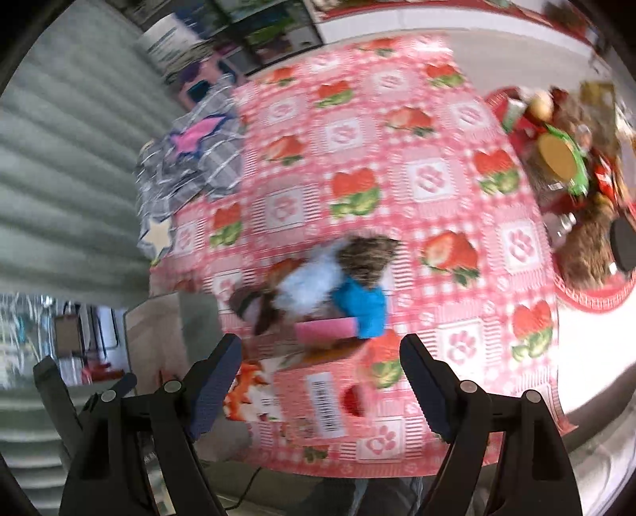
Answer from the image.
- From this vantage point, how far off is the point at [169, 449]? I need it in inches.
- 1.8 inches
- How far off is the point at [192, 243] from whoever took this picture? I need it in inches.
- 18.1 inches
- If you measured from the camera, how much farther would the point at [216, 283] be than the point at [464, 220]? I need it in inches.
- 4.5 inches
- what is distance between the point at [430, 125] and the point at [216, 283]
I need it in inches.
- 19.0 inches
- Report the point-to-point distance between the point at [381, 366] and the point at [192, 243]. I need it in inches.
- 16.7 inches
